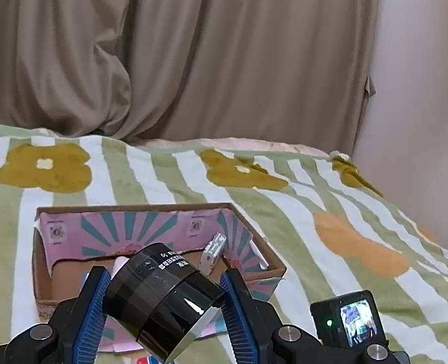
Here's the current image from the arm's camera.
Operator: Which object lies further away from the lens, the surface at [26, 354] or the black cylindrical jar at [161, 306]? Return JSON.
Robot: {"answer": "black cylindrical jar at [161, 306]"}
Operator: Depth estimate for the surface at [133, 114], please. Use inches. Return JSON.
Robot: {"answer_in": 38.5}
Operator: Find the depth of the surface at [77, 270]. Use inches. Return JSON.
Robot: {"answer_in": 16.1}
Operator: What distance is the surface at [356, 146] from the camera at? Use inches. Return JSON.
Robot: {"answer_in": 54.3}
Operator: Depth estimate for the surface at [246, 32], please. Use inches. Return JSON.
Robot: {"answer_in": 43.6}
